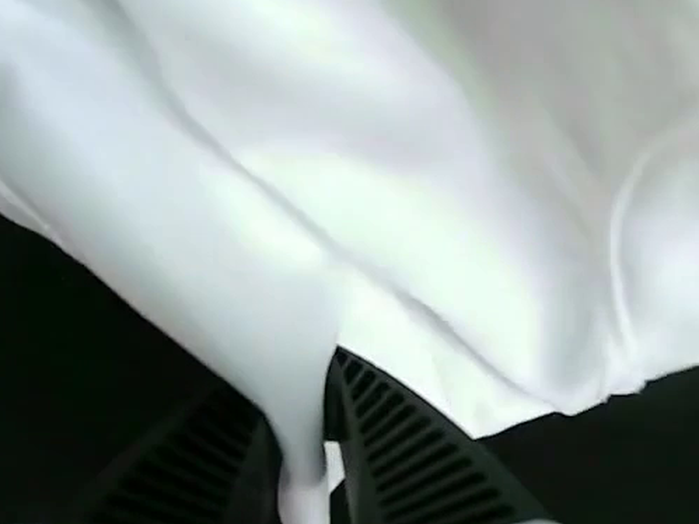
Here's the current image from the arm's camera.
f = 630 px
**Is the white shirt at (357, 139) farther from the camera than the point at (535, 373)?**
No.

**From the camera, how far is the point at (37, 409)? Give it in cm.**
19.0cm.

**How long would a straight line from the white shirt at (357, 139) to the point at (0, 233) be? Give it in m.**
0.092m.

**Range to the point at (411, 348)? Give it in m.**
0.156m.

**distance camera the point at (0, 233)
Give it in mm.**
156mm.

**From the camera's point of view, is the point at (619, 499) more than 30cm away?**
No.

